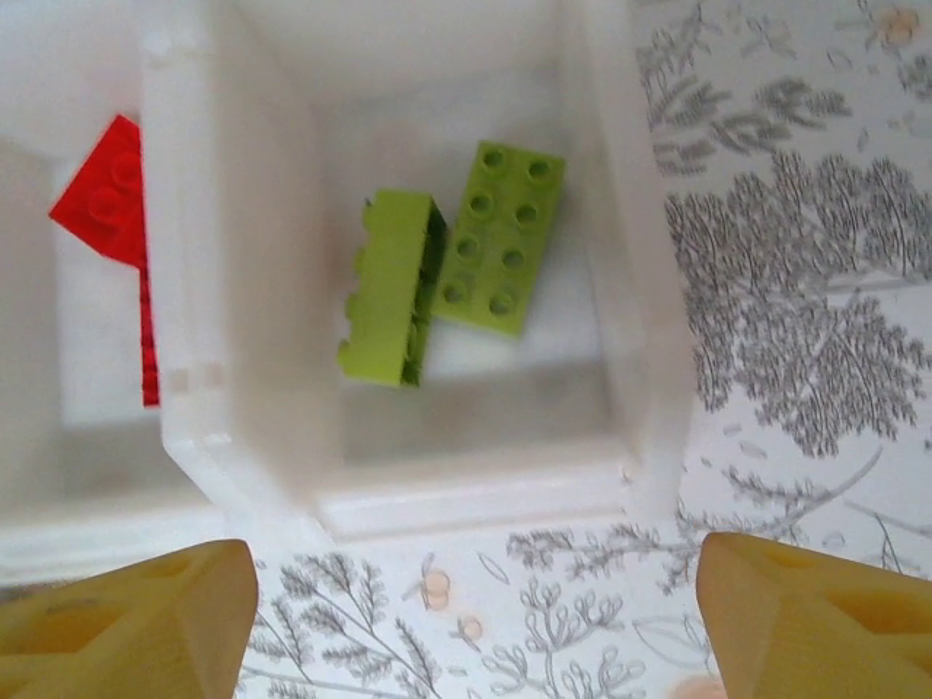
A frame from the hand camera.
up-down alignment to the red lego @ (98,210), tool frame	2.9 cm up
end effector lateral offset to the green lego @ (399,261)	2.3 cm to the left
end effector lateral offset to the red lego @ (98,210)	14.0 cm to the left
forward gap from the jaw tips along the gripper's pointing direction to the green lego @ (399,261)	10.9 cm
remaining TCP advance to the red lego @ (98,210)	14.6 cm
